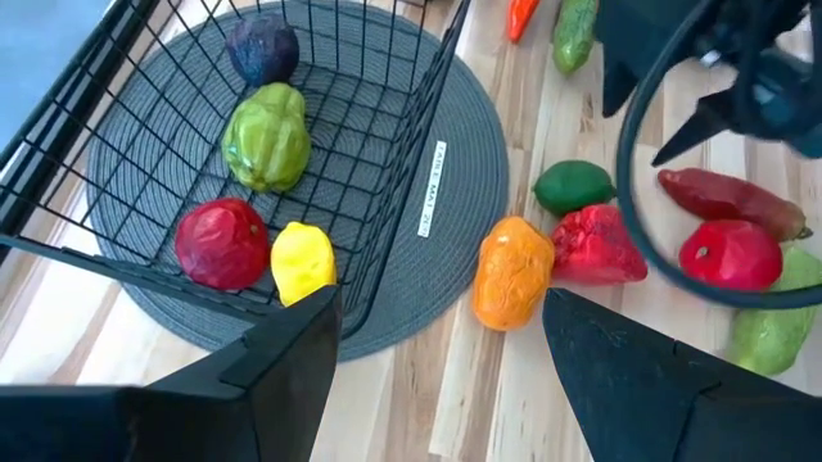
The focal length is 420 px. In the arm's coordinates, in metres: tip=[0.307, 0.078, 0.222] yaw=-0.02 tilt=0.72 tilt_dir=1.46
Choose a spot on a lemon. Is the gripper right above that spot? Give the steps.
Lemon: pixel (302, 261)
Going straight down, the gripper lands at: (404, 366)
Gap right in the image ≈ -0.077 m
Gap up in the image ≈ 0.068 m
Image right, in the arm's axes = (cos(yaw), sin(yaw)) = (cos(-0.02), sin(-0.02)) = (1.000, -0.020)
Image up, in the arm's axes = (-sin(yaw), cos(yaw)) = (0.020, 1.000)
Move = gap right × image right + gap up × image up = -0.077 × (1.000, -0.020) + 0.068 × (0.020, 1.000) = (-0.076, 0.070) m
Goal = tip + move = (0.307, 0.078) + (-0.076, 0.070) = (0.231, 0.148) m
Length of the move = √((-0.076)² + 0.070²) = 0.103 m
Lined up (within 0.02 m)? 0.103 ≥ 0.02, so no
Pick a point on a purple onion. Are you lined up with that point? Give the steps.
Purple onion: pixel (262, 51)
Going straight down, the gripper lands at: (404, 366)
Gap right in the image ≈ -0.126 m
Gap up in the image ≈ 0.248 m
Image right, in the arm's axes = (cos(yaw), sin(yaw)) = (cos(-0.02), sin(-0.02)) = (1.000, -0.020)
Image up, in the arm's axes = (-sin(yaw), cos(yaw)) = (0.020, 1.000)
Move = gap right × image right + gap up × image up = -0.126 × (1.000, -0.020) + 0.248 × (0.020, 1.000) = (-0.121, 0.251) m
Goal = tip + move = (0.307, 0.078) + (-0.121, 0.251) = (0.186, 0.329) m
Length of the move = √((-0.121)² + 0.251²) = 0.279 m
Lined up (within 0.02 m)? 0.279 ≥ 0.02, so no
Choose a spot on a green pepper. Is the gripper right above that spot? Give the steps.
Green pepper: pixel (267, 136)
Going straight down, the gripper lands at: (404, 366)
Gap right in the image ≈ -0.109 m
Gap up in the image ≈ 0.161 m
Image right, in the arm's axes = (cos(yaw), sin(yaw)) = (cos(-0.02), sin(-0.02)) = (1.000, -0.020)
Image up, in the arm's axes = (-sin(yaw), cos(yaw)) = (0.020, 1.000)
Move = gap right × image right + gap up × image up = -0.109 × (1.000, -0.020) + 0.161 × (0.020, 1.000) = (-0.106, 0.163) m
Goal = tip + move = (0.307, 0.078) + (-0.106, 0.163) = (0.201, 0.241) m
Length of the move = √((-0.106)² + 0.163²) = 0.194 m
Lined up (within 0.02 m)? 0.194 ≥ 0.02, so no
